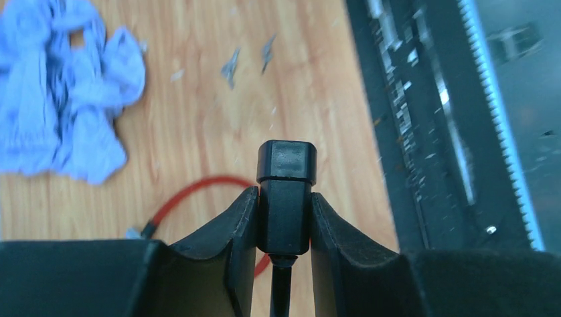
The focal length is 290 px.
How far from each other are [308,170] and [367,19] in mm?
399

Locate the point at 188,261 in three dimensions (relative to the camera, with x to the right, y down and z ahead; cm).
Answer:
(-1.4, 1.5, 4.3)

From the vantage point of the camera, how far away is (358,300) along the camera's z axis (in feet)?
0.18

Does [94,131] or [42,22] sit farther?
[42,22]

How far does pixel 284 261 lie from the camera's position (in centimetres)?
11.8

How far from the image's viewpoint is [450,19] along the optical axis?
40.2cm

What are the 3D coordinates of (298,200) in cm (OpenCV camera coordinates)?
(0.7, 1.7, 11.9)

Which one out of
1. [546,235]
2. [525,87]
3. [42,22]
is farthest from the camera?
[42,22]

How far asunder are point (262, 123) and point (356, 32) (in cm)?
19.9

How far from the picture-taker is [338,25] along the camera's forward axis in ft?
1.45

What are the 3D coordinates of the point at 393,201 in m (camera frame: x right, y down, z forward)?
(0.158, 0.060, 0.399)

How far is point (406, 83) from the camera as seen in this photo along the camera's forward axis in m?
0.41

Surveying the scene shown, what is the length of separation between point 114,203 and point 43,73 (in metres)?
0.24

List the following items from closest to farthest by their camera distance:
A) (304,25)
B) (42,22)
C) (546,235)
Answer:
(546,235) → (304,25) → (42,22)

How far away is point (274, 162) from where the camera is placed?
0.12m

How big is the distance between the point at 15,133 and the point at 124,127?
0.17m

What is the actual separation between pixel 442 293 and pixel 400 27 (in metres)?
0.47

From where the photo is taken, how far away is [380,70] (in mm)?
424

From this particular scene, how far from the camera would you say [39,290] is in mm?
31

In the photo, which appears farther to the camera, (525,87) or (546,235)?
(525,87)

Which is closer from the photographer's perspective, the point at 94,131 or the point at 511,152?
the point at 511,152

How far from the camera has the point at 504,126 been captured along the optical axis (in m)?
0.37

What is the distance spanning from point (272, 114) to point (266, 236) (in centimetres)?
34.9
